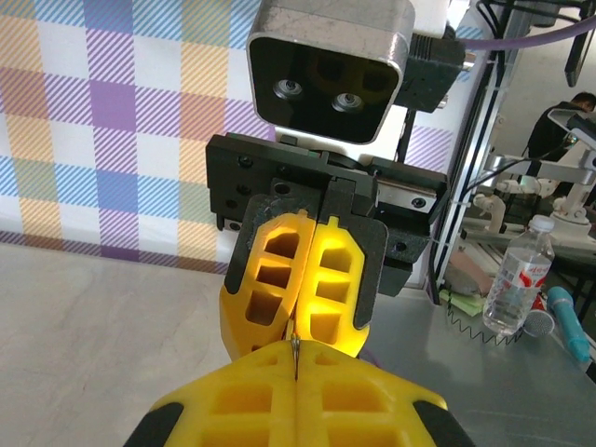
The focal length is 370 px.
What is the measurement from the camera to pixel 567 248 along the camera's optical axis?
3.790ft

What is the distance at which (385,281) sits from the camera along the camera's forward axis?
0.18 m

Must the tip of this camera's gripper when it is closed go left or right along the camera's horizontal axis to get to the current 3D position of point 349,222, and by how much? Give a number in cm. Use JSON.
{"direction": "right", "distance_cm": 2.0}

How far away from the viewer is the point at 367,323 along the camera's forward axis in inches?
4.69

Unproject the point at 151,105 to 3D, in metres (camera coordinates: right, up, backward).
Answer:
(-0.276, 0.232, -0.709)

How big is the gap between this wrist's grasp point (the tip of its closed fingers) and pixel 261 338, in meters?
0.03

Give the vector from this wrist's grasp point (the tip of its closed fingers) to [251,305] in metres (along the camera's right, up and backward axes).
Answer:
(-0.014, 0.008, -0.029)

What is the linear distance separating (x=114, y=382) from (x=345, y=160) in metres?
0.47

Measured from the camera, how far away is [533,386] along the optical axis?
56.8 cm

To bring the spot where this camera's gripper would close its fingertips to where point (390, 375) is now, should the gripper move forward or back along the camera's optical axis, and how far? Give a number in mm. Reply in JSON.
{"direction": "back", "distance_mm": 19}

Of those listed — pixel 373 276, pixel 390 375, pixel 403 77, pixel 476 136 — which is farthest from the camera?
pixel 476 136

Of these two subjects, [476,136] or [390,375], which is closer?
[390,375]

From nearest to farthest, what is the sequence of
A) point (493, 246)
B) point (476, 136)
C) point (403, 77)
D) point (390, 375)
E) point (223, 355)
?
point (390, 375) < point (403, 77) < point (223, 355) < point (476, 136) < point (493, 246)

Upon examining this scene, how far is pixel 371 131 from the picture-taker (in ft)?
0.40

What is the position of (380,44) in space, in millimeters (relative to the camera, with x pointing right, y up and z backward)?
(22, 45, -90)

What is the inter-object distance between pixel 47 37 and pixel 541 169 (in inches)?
37.66

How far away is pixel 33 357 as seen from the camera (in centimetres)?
49.2

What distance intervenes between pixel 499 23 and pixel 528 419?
61.1 cm

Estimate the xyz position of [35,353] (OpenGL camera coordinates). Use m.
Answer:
(-0.355, -0.178, -0.499)

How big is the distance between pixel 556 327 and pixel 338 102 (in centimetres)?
84.5

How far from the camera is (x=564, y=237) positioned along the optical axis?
1.14 m

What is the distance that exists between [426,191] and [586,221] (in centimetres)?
130.2

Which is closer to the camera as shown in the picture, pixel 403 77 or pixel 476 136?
pixel 403 77

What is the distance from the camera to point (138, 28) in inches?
25.86

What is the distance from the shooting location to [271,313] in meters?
0.12

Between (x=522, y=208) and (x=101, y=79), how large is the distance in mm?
3424

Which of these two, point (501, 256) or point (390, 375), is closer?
point (390, 375)
